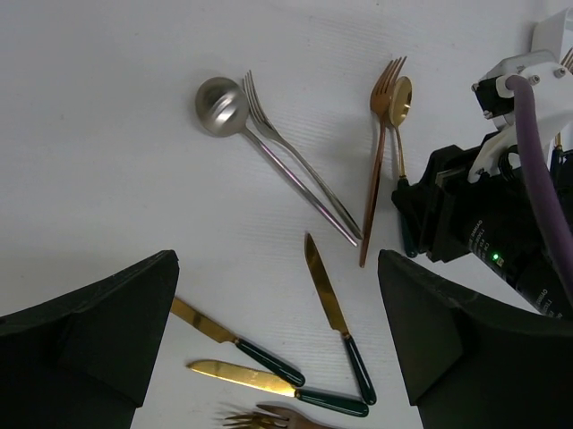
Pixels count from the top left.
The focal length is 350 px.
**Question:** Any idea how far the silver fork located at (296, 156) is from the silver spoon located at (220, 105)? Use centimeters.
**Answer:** approx. 9cm

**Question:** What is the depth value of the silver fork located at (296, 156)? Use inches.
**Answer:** approx. 13in

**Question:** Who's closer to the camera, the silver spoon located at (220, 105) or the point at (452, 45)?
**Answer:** the silver spoon located at (220, 105)

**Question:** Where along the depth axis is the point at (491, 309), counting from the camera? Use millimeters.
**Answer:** approx. 81mm

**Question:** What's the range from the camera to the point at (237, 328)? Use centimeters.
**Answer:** approx. 34cm

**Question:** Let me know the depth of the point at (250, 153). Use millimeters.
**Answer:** approx. 331mm

